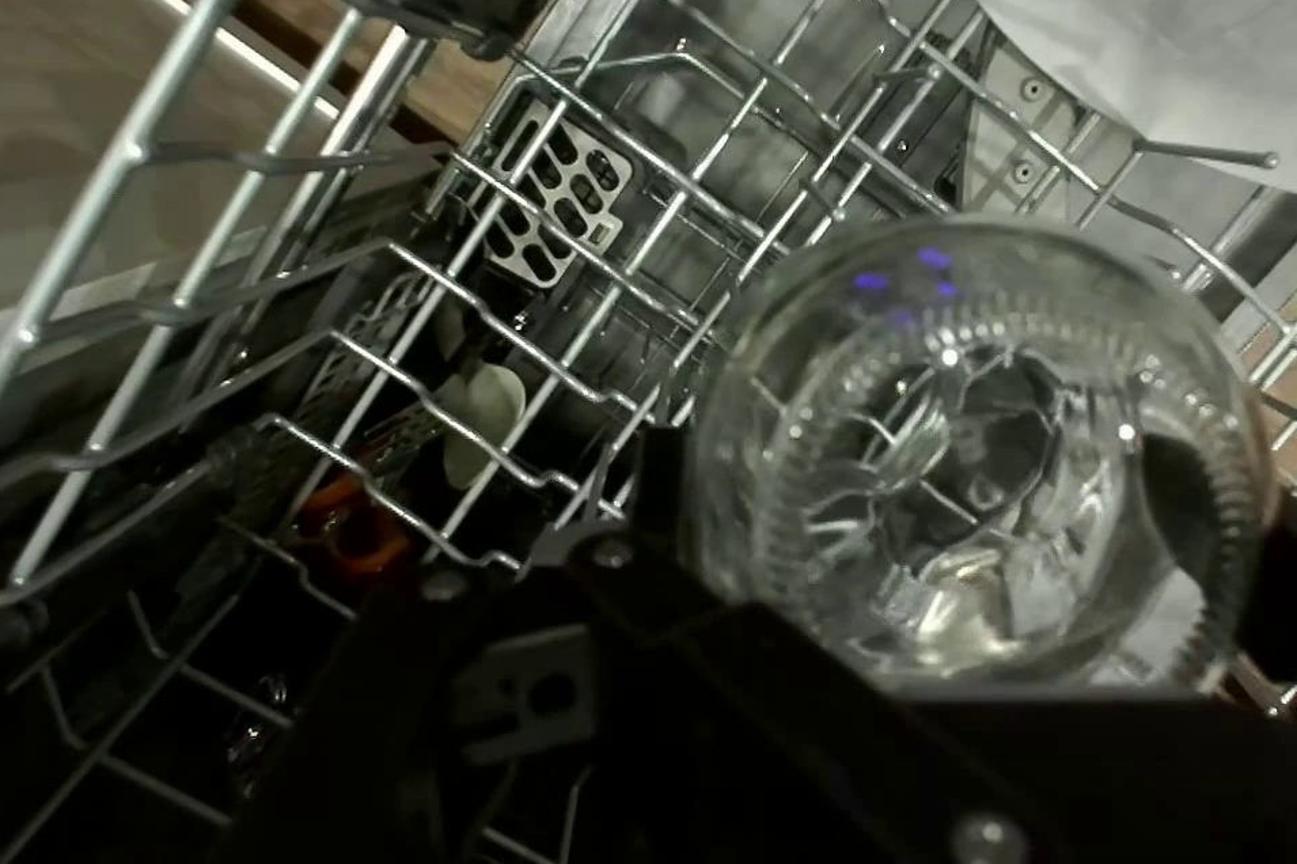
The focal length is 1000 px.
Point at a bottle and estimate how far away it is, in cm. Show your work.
Location: (974, 429)
Opposite edges: (687, 442), (1270, 463)
Span in pixels = sqrt((1270 - 687)^2 + (463 - 442)^2) = 583 px
Physical span ≈ 7.8 cm
Distance = focal length * physical span / span in pixels = 1000 * 7.8 / 583 = 13.4 cm
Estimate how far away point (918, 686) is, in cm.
13.8
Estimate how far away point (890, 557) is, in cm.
14.2
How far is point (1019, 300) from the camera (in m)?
0.14
